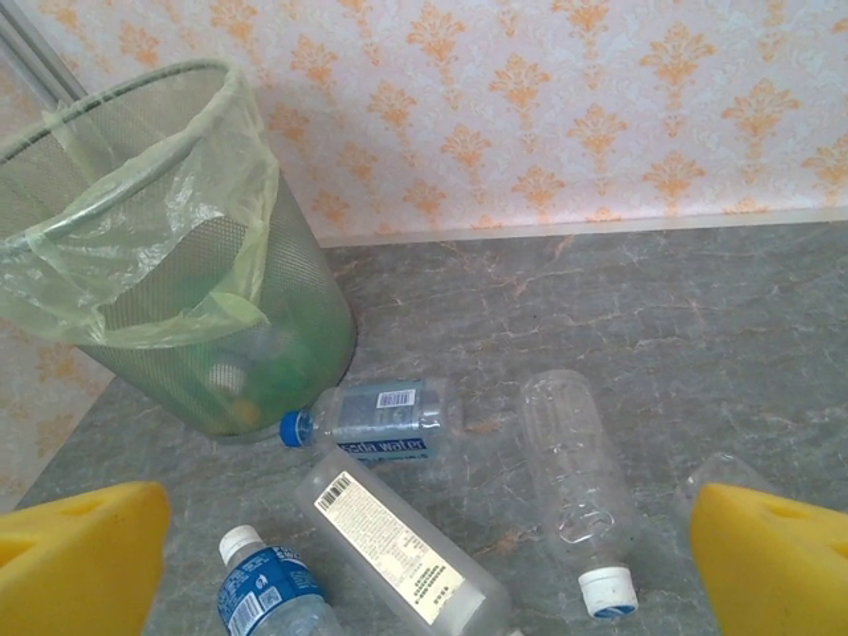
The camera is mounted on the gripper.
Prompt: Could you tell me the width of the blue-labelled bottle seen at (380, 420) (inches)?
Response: 2.5

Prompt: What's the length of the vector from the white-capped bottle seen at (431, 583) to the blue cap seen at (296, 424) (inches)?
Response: 7.8

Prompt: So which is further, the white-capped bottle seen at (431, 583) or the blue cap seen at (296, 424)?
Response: blue cap

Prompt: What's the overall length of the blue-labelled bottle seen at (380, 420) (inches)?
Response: 6.4

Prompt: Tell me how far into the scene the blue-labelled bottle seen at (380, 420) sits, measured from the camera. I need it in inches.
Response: 16.5

